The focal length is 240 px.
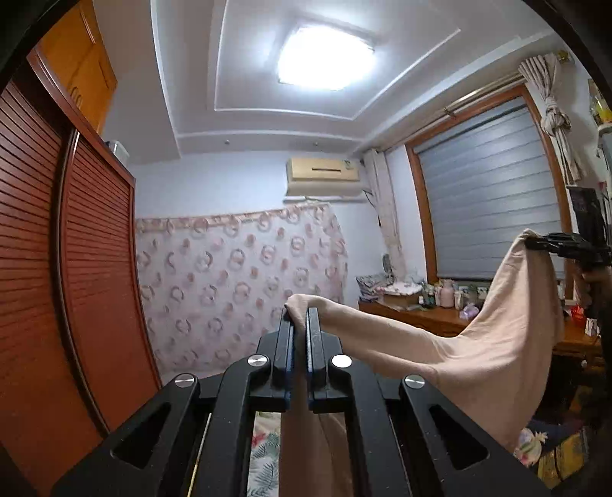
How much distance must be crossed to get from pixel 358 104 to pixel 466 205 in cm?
132.4

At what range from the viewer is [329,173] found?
2.424 meters

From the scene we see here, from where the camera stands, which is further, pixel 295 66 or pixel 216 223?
pixel 216 223

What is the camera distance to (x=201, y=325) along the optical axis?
2.005 meters

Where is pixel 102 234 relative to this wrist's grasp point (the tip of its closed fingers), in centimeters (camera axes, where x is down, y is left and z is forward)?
(-12.7, 78.7, 56.6)

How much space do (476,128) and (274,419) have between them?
100.51 inches

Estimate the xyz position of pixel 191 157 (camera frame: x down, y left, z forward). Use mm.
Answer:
(-1026, 1105, 2078)

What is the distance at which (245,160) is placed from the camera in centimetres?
225.8

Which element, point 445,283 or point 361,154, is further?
point 361,154

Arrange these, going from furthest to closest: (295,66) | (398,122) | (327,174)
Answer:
(327,174), (398,122), (295,66)

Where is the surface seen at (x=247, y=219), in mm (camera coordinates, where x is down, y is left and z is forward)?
(-372, 503, 2223)

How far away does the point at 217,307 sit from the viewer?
2077 millimetres

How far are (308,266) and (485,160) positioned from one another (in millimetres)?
1975

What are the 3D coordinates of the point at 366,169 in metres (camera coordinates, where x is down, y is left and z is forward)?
(-1.060, -0.795, 2.612)

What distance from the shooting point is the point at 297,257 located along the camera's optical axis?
2376mm

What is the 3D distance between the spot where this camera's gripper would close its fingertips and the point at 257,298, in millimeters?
2164

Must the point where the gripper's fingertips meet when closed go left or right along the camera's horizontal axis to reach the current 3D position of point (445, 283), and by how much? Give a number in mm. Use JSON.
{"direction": "right", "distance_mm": 1277}

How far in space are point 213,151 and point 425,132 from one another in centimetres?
216.8

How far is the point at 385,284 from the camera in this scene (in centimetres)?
233.8

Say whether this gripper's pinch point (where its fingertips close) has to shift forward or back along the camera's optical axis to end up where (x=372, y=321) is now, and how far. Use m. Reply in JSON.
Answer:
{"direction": "forward", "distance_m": 0.034}

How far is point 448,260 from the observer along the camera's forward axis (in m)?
1.936

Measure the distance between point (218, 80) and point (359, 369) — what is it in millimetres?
1940

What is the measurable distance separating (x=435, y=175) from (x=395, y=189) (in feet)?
1.773

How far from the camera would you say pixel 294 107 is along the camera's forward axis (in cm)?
179.6

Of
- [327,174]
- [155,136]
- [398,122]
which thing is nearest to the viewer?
[155,136]

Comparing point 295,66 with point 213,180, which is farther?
point 213,180

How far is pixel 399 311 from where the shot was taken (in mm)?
1996
